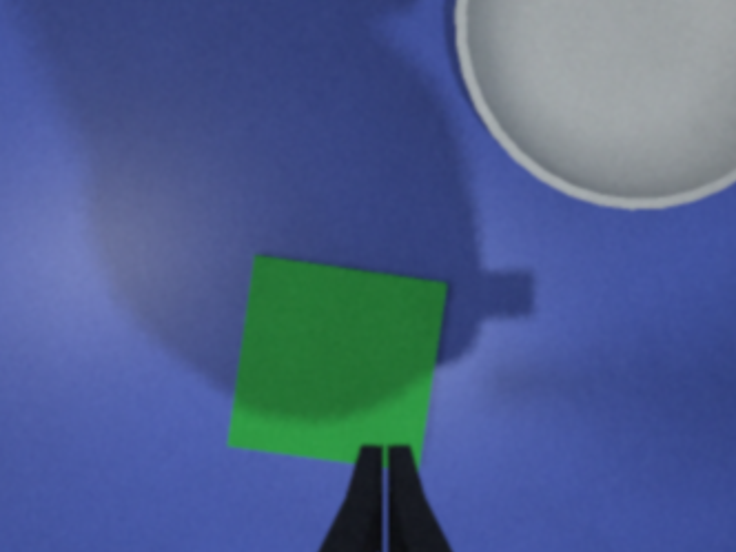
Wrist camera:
Estimate the camera's range to the bowl at pixel x=641, y=18. Measure in inches. Roughly is fine. Format: JSON Answer: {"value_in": 7}
What's the z-distance of the tile at pixel x=335, y=360 from the camera? Measure in inches. Roughly is fine. Format: JSON Answer: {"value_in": 8}
Roughly how far is the tile at pixel x=335, y=360 from the bowl at pixel x=641, y=18 in the actual scene? Measure in inches. Roughly is fine. Format: JSON Answer: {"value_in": 6}
